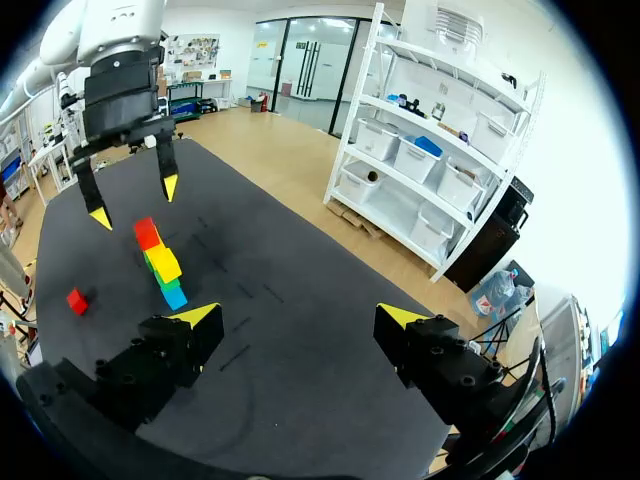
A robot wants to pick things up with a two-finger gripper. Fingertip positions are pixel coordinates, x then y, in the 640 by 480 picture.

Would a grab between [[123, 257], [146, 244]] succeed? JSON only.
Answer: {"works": false, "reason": "finger_hits_object"}

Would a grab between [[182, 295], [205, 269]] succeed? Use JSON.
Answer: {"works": false, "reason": "misses"}

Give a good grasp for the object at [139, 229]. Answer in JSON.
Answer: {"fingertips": [[139, 259], [169, 240]]}

